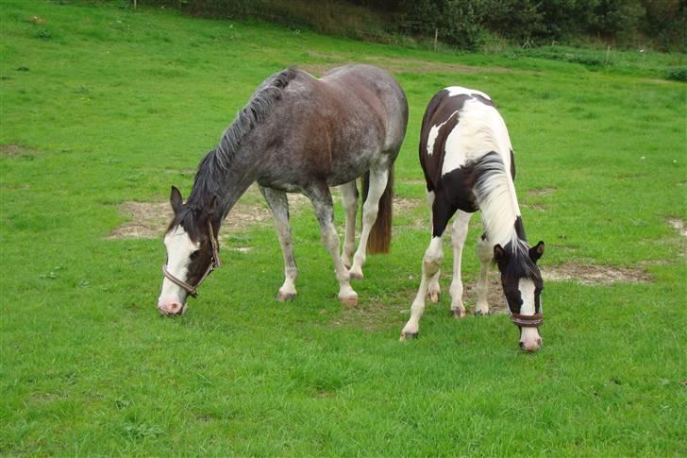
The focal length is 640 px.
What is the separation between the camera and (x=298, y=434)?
154 inches

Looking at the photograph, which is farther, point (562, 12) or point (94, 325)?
point (562, 12)

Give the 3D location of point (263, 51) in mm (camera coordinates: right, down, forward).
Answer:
(-3078, -6848, 24844)

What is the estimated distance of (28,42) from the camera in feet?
68.3

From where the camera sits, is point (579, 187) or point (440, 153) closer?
point (440, 153)

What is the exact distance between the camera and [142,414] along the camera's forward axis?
160 inches

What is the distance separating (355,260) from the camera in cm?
766

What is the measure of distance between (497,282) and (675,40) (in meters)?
47.2

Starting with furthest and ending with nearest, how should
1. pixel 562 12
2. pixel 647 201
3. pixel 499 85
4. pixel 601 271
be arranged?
pixel 562 12
pixel 499 85
pixel 647 201
pixel 601 271

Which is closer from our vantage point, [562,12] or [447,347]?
[447,347]

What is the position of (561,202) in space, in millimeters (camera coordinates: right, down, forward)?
(3586, -436, 10609)

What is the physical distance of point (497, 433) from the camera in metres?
3.87

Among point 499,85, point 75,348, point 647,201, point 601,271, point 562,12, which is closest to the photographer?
point 75,348

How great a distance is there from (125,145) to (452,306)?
378 inches

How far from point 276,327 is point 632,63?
1246 inches

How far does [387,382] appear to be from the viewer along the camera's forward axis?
461 cm

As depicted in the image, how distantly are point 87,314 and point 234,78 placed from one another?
51.6 feet

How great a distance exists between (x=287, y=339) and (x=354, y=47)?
24512 mm

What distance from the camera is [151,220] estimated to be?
9531 mm

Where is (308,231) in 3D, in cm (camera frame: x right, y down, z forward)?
(-51, 4, 930)

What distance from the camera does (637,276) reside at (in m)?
7.29

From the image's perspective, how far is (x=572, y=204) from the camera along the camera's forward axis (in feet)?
34.3

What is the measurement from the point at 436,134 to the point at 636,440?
3308mm
